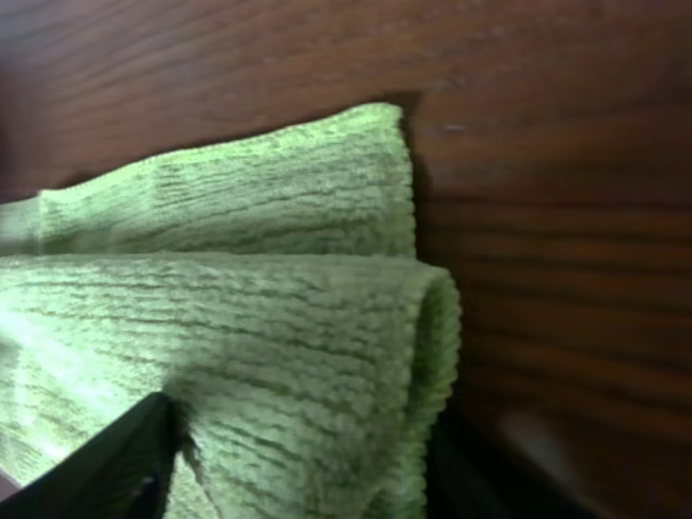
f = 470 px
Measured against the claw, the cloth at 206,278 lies left.
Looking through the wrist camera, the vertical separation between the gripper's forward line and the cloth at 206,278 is 2.6cm up.
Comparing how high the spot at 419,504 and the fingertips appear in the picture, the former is lower.
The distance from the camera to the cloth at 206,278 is 9.9cm.
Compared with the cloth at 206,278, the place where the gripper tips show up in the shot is lower.
